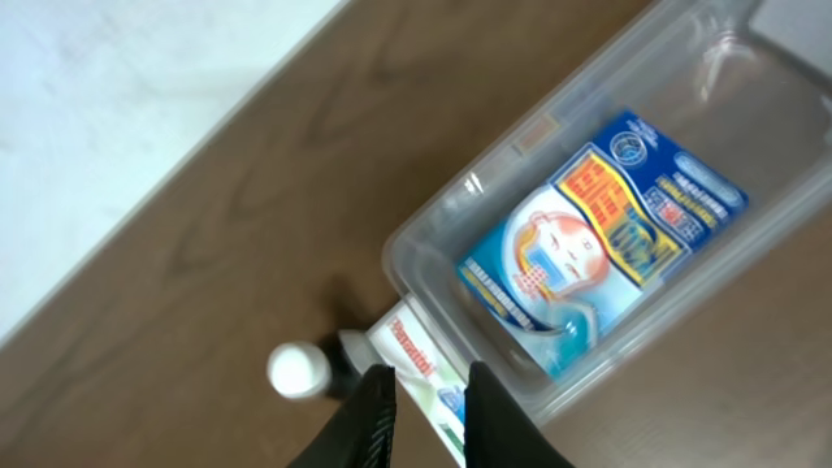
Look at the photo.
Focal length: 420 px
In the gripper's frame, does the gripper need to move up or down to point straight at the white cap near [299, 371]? Down
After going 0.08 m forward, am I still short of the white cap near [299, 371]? Yes
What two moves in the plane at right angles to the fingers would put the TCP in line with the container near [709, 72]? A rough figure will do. 0.22 m right, 0.04 m up
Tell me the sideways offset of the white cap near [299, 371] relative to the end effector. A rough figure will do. 0.07 m left
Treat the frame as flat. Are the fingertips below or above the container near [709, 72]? Below
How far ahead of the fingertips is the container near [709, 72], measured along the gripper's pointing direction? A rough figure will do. 0.27 m
